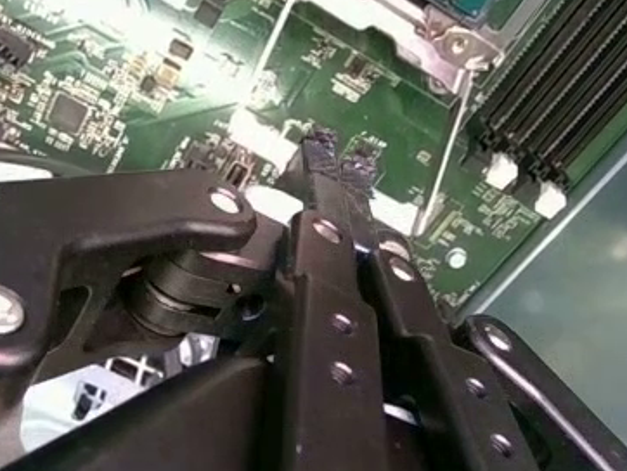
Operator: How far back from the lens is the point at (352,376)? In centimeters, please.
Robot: About 8.4 cm.
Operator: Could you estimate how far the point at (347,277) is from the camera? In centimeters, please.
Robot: About 11.2 cm.
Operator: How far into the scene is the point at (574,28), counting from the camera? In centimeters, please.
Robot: About 21.4 cm.
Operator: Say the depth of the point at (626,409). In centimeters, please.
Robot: About 18.6 cm.
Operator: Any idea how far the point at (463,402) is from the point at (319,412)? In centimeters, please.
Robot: About 2.5 cm.
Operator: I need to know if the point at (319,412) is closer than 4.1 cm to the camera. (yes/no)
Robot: No.
